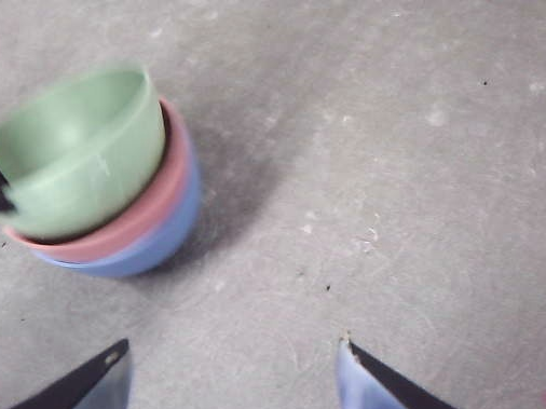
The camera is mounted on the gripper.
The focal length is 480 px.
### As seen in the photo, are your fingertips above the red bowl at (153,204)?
no

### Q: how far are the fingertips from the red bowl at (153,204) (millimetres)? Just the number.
176

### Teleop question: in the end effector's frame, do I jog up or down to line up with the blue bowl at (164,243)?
down

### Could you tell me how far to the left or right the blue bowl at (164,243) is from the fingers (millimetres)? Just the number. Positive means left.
46

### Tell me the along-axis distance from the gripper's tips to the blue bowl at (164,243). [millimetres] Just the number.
187

